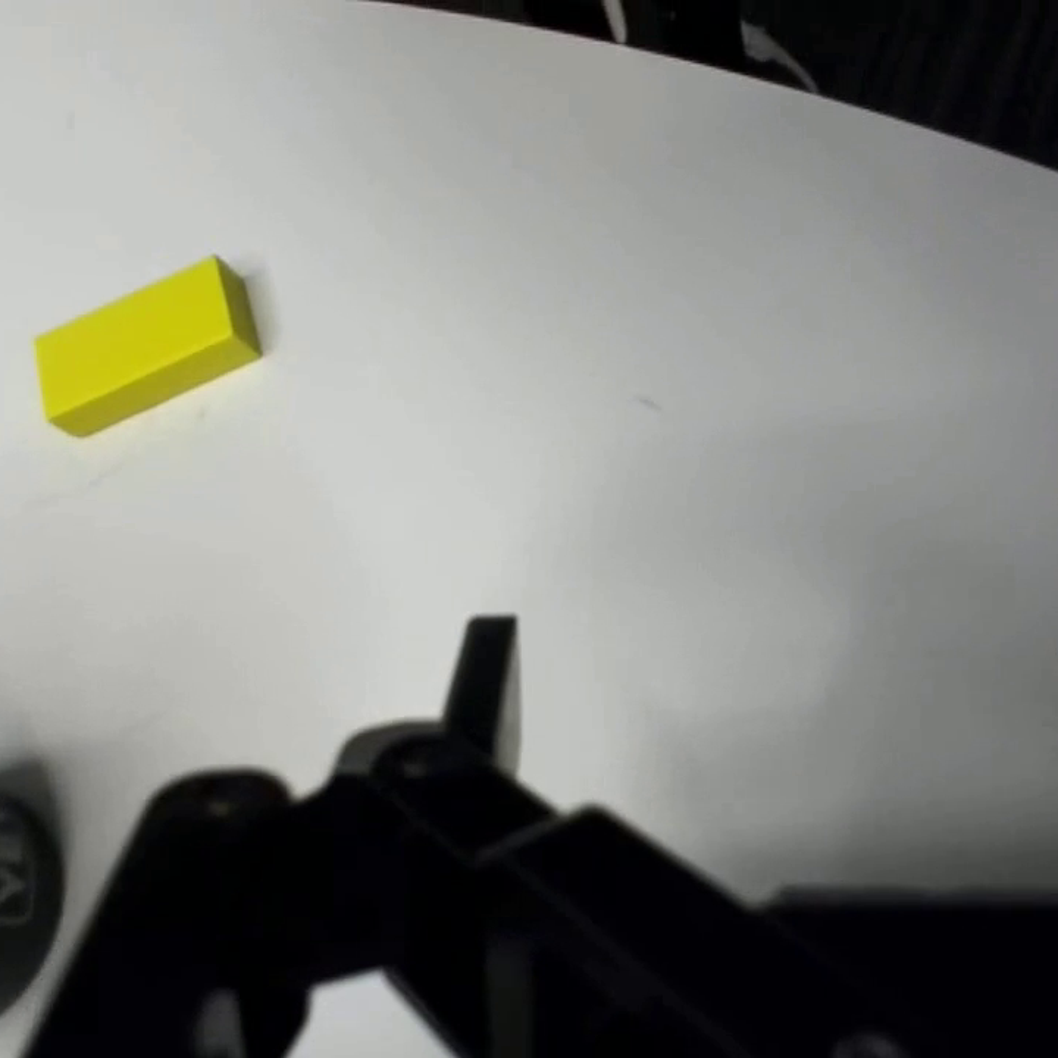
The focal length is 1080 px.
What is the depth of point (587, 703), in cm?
24.5
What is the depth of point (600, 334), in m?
0.277
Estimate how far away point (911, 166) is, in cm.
27.3
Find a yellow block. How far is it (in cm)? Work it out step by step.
Location: (144, 346)
Opposite edges: (41, 396), (251, 300)
Apparent span = √((251 - 41)² + (396 - 300)²) = 231 px
Actual span ≈ 6.3 cm
Distance from the camera = focal length · actual span / apparent span = 1080 · 6.3 / 231 = 29.5 cm
